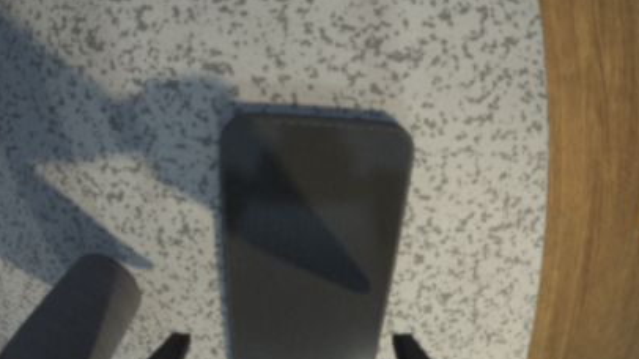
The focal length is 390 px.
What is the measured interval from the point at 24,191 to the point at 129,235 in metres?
0.06

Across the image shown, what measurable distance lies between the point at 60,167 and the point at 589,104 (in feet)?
4.23

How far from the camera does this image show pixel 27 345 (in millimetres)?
100

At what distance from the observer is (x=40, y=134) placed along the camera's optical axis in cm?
13.9

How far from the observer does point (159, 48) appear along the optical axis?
0.423 ft

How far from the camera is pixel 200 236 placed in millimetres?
156

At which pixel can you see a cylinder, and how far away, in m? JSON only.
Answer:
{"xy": [63, 348], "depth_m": 0.109}

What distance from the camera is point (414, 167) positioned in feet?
0.48

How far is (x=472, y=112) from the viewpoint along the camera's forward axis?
0.14 meters

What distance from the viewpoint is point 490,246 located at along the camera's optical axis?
0.16 m

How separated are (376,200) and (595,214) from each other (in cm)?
136.8

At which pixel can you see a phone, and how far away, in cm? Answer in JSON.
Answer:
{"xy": [310, 247], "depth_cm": 14.9}

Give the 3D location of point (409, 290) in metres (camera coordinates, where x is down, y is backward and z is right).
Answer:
(0.050, -0.166, 0.041)

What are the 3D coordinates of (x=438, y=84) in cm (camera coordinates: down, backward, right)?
(-3.5, -13.4, 4.3)

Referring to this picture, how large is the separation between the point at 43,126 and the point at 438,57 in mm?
163

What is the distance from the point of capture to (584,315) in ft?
4.23
